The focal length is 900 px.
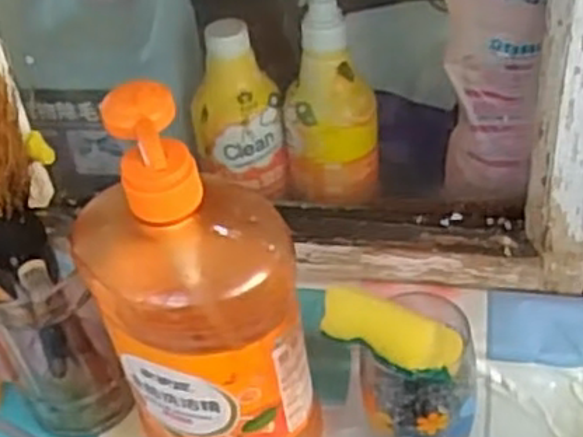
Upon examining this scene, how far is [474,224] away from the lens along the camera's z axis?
0.60 meters

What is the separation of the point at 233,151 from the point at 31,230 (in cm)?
16.6

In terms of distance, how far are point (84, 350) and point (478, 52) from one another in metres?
0.31

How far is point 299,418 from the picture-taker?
1.700 ft

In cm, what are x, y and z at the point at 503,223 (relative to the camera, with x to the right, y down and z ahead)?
(14.2, 0.3, 59.6)

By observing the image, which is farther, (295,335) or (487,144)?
(487,144)

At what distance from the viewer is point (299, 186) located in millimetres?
653

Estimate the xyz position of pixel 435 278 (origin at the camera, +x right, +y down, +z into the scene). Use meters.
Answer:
(0.098, 0.041, 0.613)

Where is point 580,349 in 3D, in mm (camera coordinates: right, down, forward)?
(183, 83, 562)

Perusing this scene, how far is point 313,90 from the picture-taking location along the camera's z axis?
608mm

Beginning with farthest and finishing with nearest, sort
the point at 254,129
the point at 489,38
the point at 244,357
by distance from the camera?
1. the point at 254,129
2. the point at 489,38
3. the point at 244,357

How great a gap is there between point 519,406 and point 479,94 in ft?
0.68

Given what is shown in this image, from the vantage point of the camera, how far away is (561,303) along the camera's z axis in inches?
23.03

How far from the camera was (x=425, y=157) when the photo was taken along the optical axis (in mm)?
711

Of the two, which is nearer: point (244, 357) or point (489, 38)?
point (244, 357)

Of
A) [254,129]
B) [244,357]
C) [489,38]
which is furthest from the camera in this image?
[254,129]

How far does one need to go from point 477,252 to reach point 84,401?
274mm

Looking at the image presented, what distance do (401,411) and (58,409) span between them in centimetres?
22.2

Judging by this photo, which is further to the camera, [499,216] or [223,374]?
[499,216]

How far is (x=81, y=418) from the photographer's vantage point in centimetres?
57.6

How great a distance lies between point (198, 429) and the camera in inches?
19.63

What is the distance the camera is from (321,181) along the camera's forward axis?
0.63 metres

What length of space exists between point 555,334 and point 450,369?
0.13 meters
